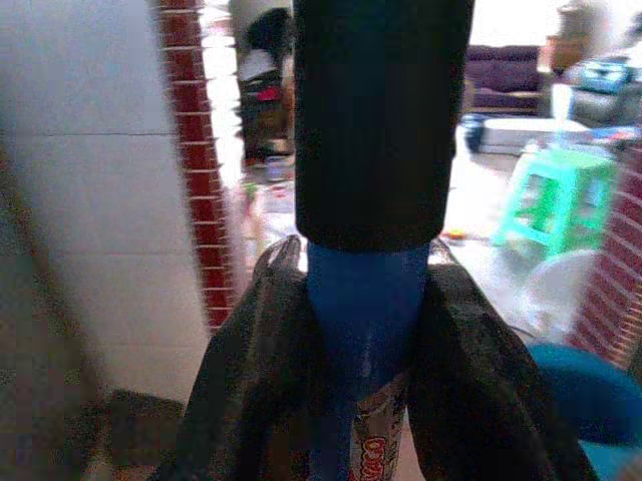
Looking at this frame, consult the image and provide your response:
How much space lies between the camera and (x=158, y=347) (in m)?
0.83

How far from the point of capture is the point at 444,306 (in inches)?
2.59

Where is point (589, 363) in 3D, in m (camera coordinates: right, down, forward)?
(0.522, 0.246, 0.789)

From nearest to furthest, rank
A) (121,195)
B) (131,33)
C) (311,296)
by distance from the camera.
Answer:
(311,296) < (131,33) < (121,195)

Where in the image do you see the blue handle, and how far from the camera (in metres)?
(366, 312), 0.065 metres

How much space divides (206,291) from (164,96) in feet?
1.14

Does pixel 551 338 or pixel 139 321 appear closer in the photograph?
pixel 139 321

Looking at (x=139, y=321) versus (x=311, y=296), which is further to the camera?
(x=139, y=321)

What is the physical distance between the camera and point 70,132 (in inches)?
25.25

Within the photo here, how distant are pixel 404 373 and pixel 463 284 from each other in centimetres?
2.0

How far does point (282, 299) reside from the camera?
6.3 centimetres

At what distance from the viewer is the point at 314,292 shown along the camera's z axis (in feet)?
0.21

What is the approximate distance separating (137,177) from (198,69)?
20.9 cm

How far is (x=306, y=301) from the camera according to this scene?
6.6 cm

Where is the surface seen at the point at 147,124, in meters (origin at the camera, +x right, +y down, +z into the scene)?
(-0.269, -0.174, 0.628)

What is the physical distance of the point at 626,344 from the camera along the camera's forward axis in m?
0.83

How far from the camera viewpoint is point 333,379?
7.2cm

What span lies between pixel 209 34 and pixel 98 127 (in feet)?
0.74
